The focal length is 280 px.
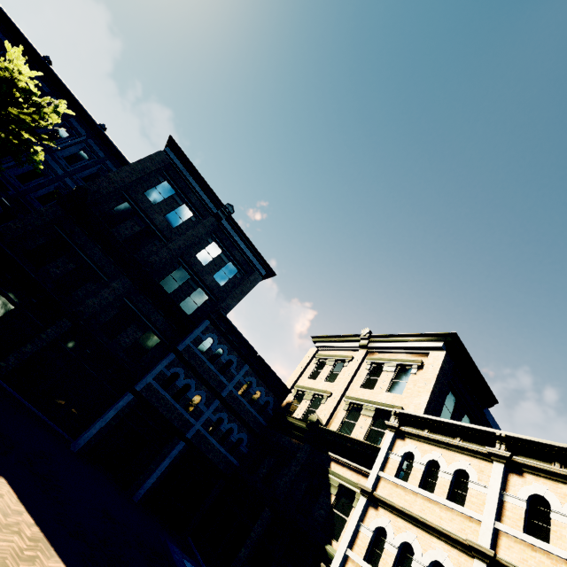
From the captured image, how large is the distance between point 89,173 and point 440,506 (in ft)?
86.4

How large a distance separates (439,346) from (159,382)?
15.5 metres

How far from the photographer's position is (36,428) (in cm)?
1220

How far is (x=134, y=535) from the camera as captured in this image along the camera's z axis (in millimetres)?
10922

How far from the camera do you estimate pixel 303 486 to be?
45.7 feet

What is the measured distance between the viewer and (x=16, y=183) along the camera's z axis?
57.7 ft

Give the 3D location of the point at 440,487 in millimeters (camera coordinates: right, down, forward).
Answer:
(5417, 7034, 9766)

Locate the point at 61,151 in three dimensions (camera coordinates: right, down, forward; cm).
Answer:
(-1506, -893, 1923)

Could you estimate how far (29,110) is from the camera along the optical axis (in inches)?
511

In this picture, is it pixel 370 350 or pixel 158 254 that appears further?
pixel 370 350

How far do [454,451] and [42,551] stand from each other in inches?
489

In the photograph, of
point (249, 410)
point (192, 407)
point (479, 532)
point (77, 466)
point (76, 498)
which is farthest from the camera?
point (249, 410)

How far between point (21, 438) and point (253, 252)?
15274 mm

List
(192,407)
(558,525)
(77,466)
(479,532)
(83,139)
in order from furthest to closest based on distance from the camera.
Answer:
(83,139), (192,407), (77,466), (479,532), (558,525)

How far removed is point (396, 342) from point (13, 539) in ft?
57.0

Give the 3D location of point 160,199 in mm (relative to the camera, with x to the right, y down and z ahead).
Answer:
(-7953, -5426, 18375)

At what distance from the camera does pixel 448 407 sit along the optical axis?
14.8 metres

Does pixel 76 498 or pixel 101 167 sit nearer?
pixel 76 498

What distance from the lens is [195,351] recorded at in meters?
17.2

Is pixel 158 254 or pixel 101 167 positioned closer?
pixel 158 254

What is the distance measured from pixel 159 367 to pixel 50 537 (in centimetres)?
905

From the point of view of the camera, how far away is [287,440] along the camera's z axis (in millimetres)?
17156

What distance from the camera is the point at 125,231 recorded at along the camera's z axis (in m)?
16.8
